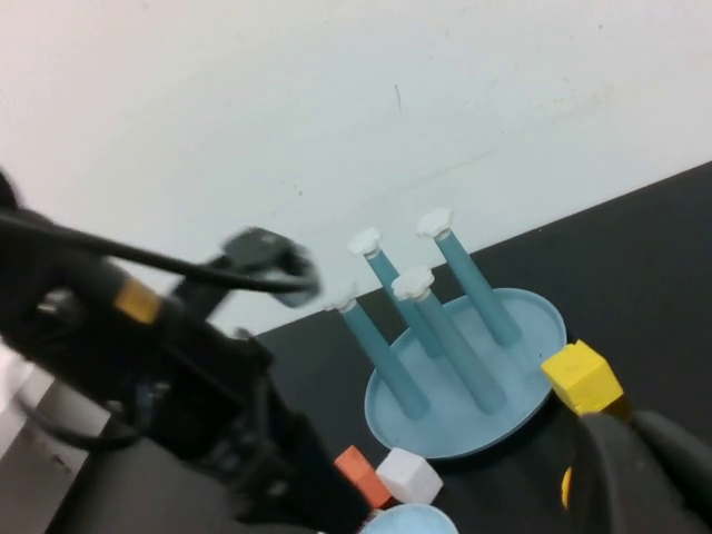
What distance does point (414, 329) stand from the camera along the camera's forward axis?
49.7cm

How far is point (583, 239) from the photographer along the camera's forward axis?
528mm

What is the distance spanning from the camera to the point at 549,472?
390mm

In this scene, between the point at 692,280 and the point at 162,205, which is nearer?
the point at 692,280

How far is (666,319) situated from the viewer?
426 mm

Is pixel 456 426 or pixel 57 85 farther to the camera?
pixel 57 85

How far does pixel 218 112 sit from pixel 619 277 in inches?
14.12

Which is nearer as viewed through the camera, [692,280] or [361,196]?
[692,280]

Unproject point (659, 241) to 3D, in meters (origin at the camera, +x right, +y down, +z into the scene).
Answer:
(0.221, -0.024, 0.481)

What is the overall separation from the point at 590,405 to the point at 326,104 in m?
0.319

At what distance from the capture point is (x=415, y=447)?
45.2 cm

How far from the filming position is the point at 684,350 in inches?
15.81

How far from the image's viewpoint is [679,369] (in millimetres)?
393

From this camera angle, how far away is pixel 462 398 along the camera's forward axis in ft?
1.518

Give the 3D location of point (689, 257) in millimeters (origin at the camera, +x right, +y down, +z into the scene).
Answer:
(230, -12, 455)

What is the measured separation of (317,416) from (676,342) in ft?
0.883

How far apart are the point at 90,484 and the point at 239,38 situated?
44.3cm

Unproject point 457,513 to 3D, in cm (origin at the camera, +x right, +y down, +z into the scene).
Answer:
(6.6, 14.2, 40.2)

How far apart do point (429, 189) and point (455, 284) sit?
8.5 cm

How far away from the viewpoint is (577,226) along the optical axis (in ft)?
1.784

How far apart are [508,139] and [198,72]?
267 millimetres
